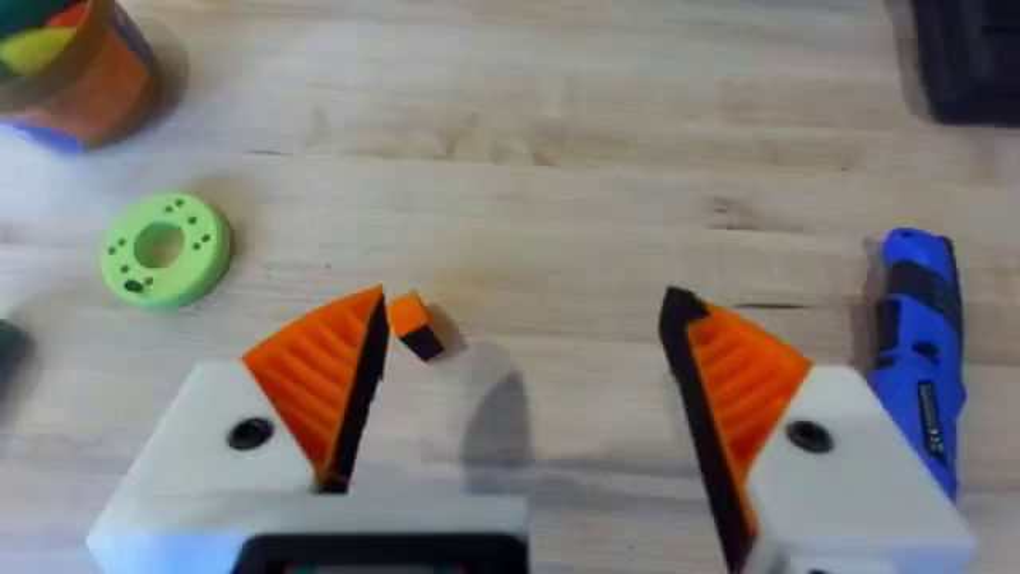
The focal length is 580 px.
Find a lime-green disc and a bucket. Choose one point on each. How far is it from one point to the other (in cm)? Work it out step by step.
Lime-green disc: at (164, 255), depth ≈ 43.9 cm
Bucket: at (83, 101), depth ≈ 41.8 cm
Offset in the image plane ≈ 12.0 cm
Depth offset = 43.9 − 41.8 = 2.1 cm
Straight-line distance = √(offset in the image plane² + depth offset²) = √(12.0² + 2.1²) = 12.2 cm
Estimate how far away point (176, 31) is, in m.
0.51
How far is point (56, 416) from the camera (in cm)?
40.8
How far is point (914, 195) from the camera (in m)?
0.44
